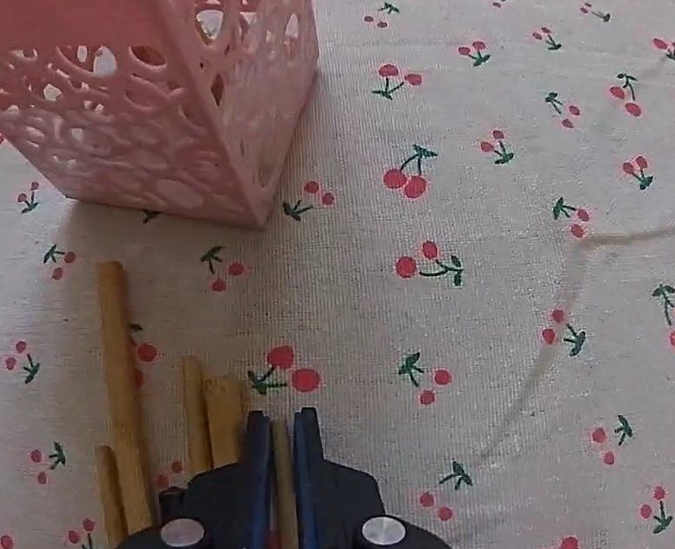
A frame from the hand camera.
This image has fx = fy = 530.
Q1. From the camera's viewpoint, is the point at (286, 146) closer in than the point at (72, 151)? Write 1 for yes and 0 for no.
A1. 0

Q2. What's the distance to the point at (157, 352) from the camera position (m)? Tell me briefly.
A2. Around 0.134 meters.

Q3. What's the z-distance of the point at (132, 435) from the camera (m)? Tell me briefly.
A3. 0.123 meters, roughly.

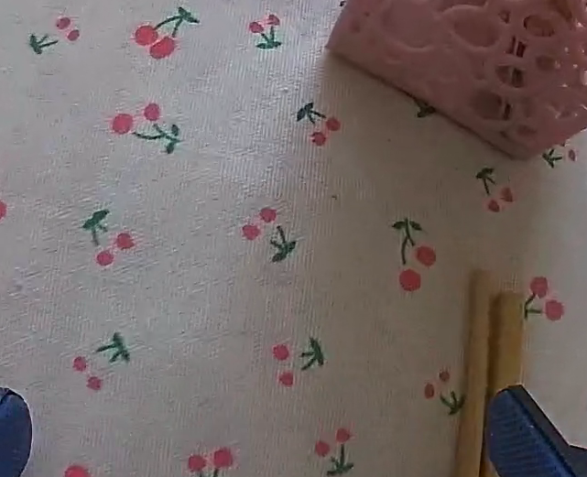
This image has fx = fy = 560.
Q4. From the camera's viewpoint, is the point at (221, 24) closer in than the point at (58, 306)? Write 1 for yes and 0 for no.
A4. 0

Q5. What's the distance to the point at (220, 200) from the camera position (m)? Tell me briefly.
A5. Around 0.135 meters.

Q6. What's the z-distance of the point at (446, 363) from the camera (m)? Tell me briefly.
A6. 0.140 meters, roughly.

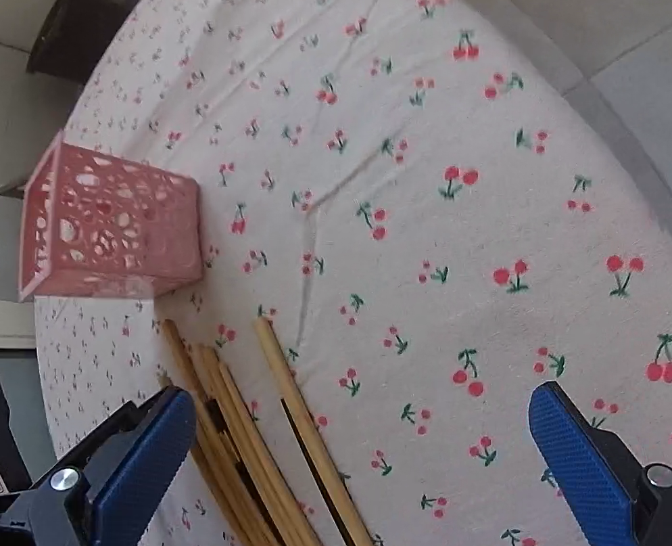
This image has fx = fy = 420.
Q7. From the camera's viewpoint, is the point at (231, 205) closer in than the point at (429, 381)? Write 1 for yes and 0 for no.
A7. 0

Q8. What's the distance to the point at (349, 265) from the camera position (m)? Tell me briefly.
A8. Around 0.188 meters.

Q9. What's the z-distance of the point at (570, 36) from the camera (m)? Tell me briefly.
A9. 0.361 meters, roughly.

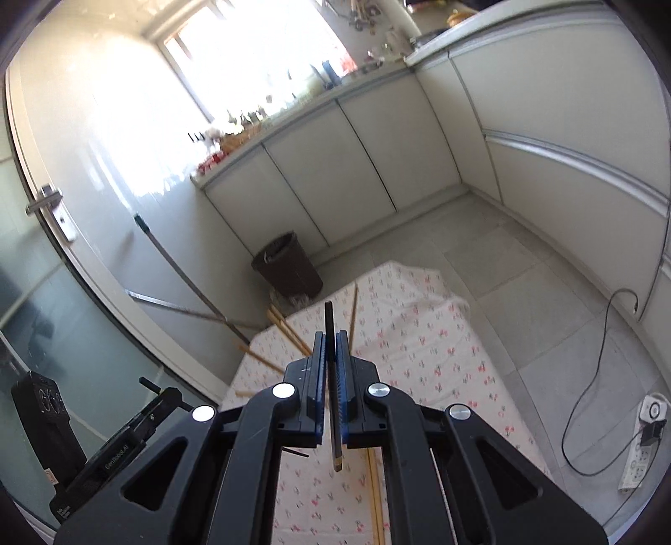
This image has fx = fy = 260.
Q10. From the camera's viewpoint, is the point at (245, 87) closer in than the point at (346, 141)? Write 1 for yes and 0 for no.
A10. 0

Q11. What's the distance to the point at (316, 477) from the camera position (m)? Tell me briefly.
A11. Around 0.329 meters.

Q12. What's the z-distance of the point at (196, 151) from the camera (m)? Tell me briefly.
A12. 1.260 meters, roughly.

